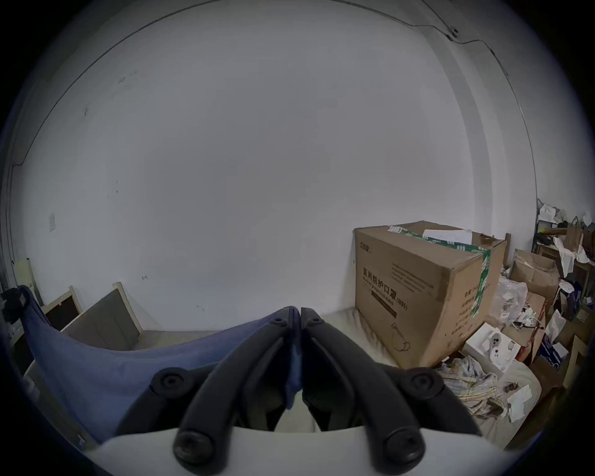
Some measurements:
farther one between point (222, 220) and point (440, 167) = Point (440, 167).
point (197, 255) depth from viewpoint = 81.3 cm.
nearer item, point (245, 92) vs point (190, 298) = Point (245, 92).
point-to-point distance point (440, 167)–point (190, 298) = 186.6 cm.
